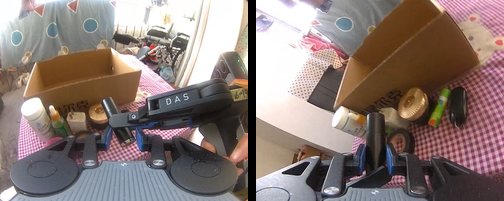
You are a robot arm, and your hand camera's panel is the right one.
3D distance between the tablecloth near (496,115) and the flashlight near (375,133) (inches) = 6
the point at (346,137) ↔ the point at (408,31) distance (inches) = 36
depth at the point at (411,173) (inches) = 3
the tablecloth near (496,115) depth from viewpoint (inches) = 6
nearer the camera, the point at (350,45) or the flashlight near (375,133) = flashlight near (375,133)
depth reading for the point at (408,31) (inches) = 14
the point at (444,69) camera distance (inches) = 9
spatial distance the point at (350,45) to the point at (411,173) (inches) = 72
